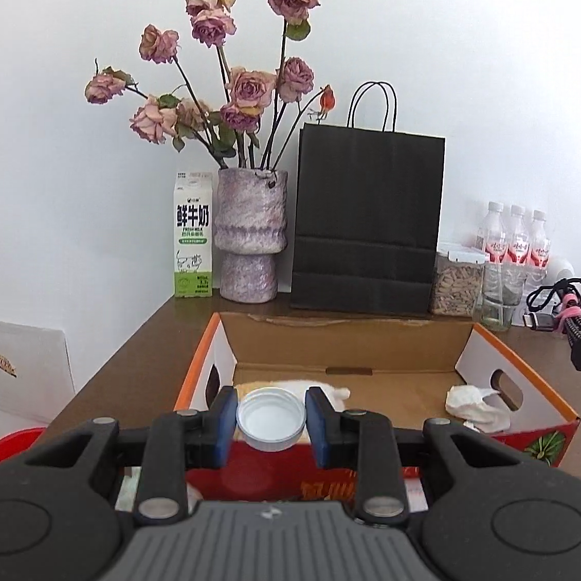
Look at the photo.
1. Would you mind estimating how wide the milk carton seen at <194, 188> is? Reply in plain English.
I'd put it at 7.1 cm.
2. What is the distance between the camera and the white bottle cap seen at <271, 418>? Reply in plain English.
I'd estimate 13.6 cm.
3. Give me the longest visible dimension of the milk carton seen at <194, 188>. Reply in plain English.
Probably 24.0 cm.
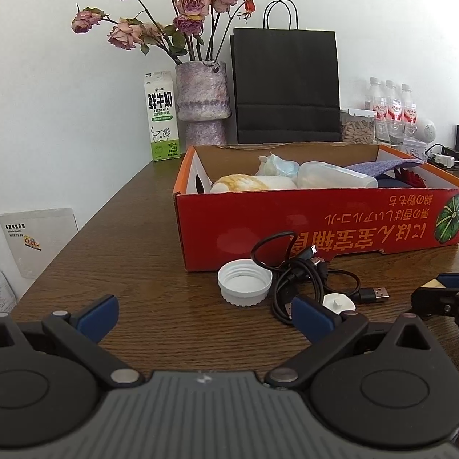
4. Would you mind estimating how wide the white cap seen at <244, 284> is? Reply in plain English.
I'd put it at 4.0 cm.
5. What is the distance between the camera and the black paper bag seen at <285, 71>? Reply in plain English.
I'd estimate 55.7 cm.
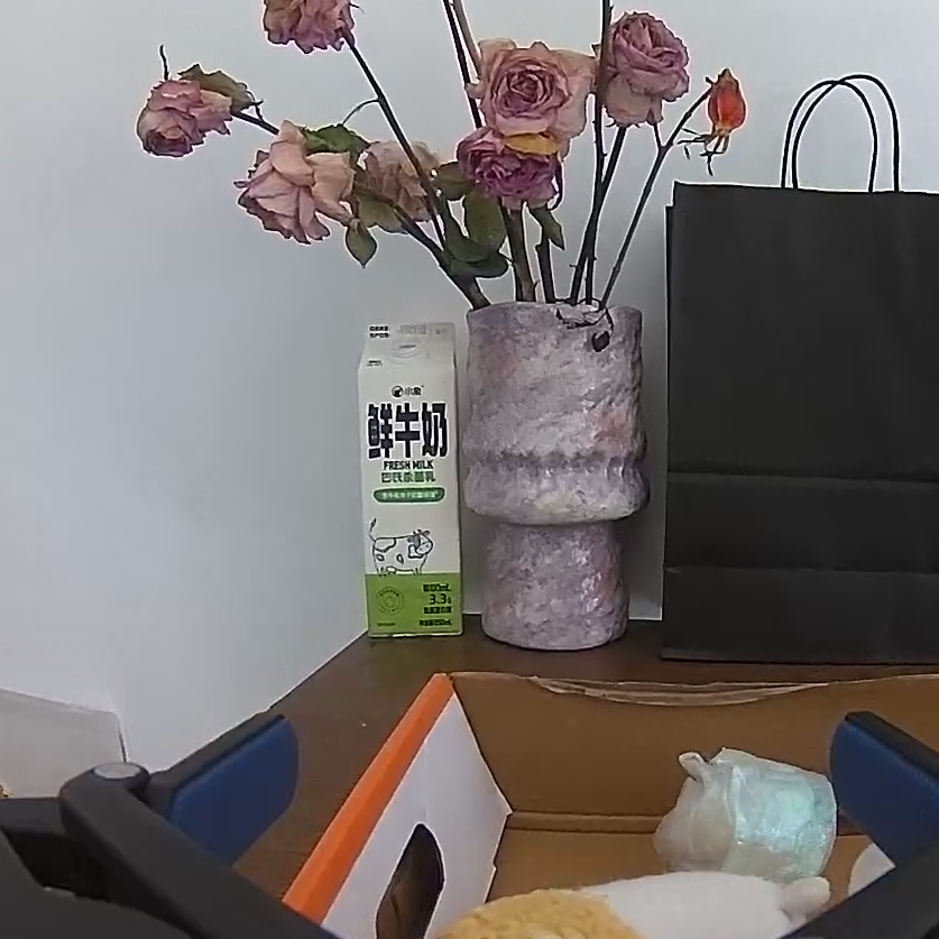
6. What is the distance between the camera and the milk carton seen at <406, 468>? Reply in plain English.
I'd estimate 61.8 cm.
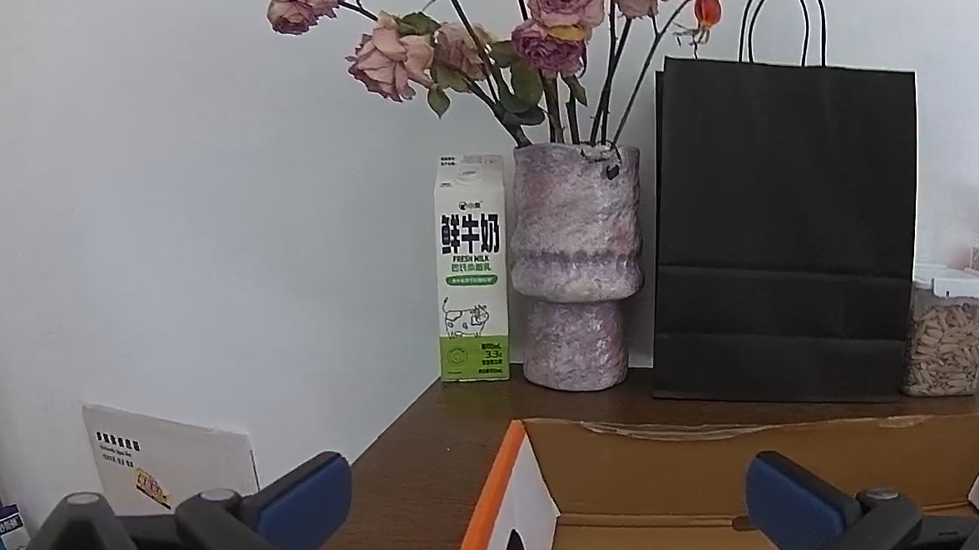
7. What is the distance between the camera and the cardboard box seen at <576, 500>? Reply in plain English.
I'd estimate 37.7 cm.
